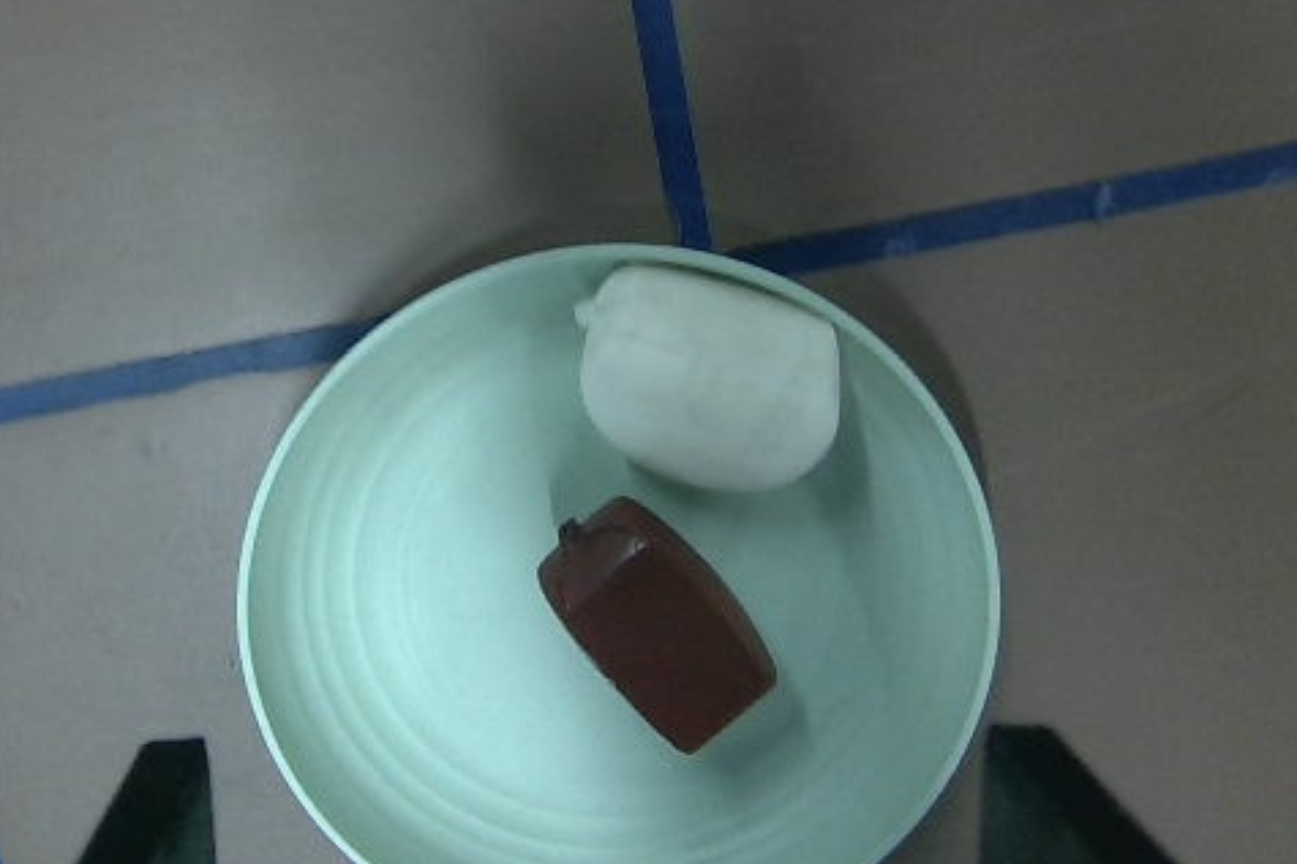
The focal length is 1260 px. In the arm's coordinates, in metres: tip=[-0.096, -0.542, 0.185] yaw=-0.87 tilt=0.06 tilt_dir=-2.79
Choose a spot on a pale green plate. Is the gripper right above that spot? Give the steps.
Pale green plate: at (437, 718)
Spot straight below the gripper: (553, 416)
Gap right in the picture ≈ -0.034 m
Gap up in the picture ≈ -0.089 m
Picture right, in the arm's axes = (cos(yaw), sin(yaw)) = (cos(-0.87), sin(-0.87)) = (0.645, -0.764)
Picture up, in the arm's axes = (-sin(yaw), cos(yaw)) = (0.764, 0.645)
Move = gap right × picture right + gap up × picture up = -0.034 × (0.645, -0.764) + (-0.089) × (0.764, 0.645) = (-0.090, -0.031) m
Goal = tip + move = (-0.096, -0.542) + (-0.090, -0.031) = (-0.186, -0.573) m
Distance to move = √((-0.090)² + (-0.031)²) = 0.095 m
Lined up (within 0.02 m)? 0.095 ≥ 0.02, so no
